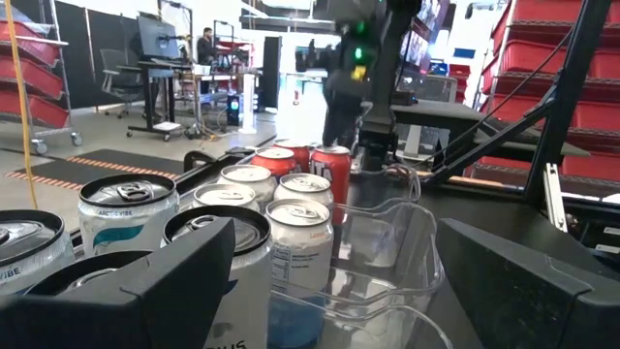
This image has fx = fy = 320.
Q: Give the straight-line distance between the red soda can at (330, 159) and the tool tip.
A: 373 mm
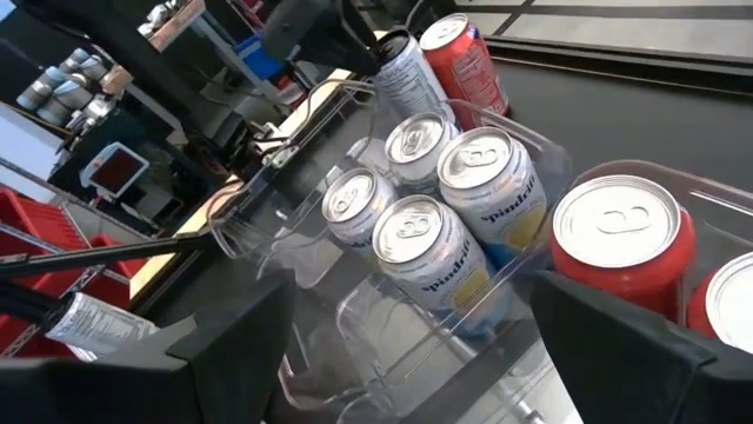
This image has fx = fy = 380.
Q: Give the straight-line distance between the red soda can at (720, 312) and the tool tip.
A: 127 mm
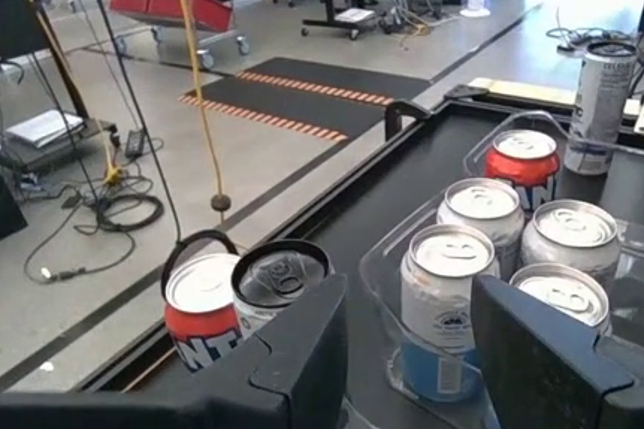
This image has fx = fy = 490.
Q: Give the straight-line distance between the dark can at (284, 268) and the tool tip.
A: 169 mm
